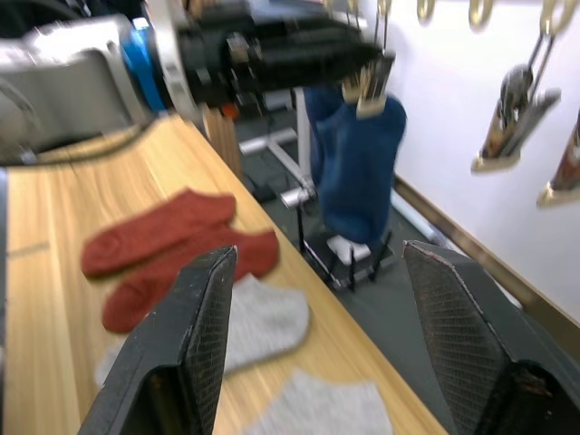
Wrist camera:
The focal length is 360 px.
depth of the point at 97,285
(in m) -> 0.391 meters
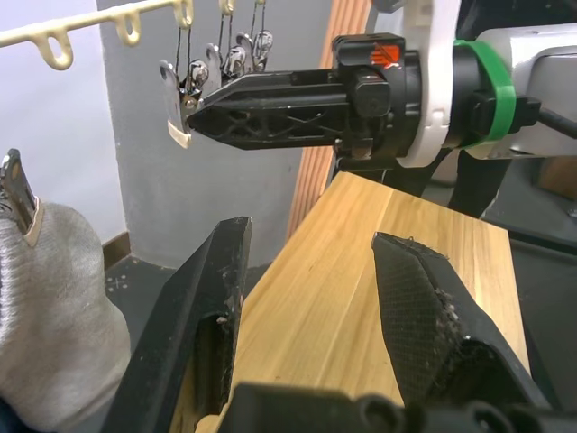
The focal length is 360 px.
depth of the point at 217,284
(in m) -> 0.067 meters
